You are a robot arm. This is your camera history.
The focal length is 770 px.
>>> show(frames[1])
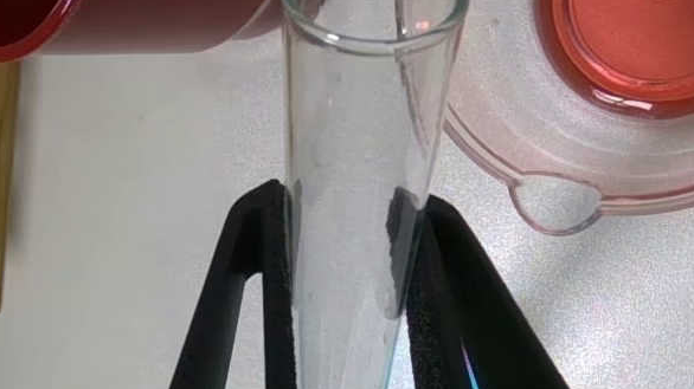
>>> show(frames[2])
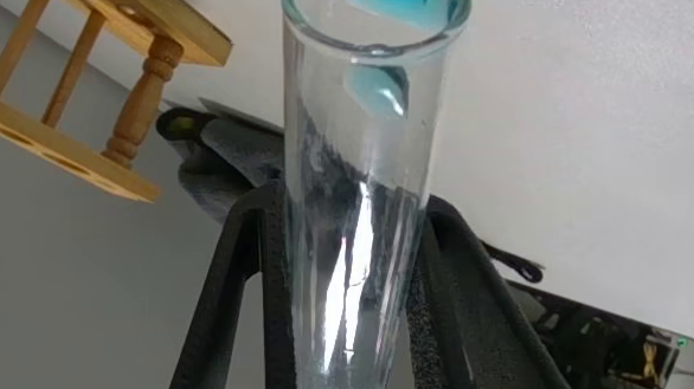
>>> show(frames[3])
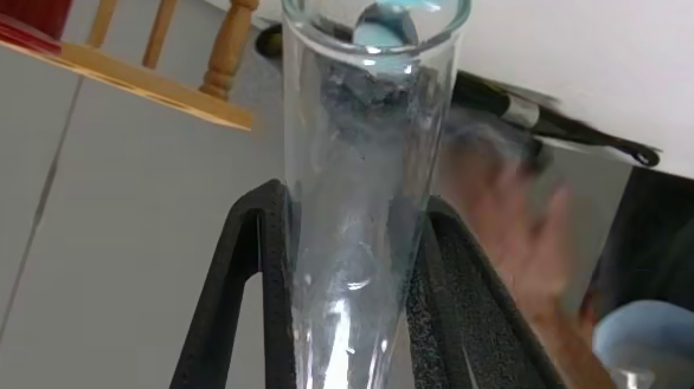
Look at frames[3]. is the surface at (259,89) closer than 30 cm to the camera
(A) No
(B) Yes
(A) No
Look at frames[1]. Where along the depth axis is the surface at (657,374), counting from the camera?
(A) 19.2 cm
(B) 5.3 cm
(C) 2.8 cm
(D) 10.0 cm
(A) 19.2 cm
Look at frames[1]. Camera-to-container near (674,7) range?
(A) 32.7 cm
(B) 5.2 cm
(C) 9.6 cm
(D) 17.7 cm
(D) 17.7 cm
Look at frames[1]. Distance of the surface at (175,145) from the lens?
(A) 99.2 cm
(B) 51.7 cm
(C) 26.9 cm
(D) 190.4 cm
(C) 26.9 cm
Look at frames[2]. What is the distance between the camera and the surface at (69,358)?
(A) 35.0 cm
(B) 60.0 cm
(B) 60.0 cm
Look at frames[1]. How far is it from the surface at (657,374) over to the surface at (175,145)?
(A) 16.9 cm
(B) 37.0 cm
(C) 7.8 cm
(A) 16.9 cm
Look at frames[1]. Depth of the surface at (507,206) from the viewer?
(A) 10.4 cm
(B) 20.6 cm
(B) 20.6 cm
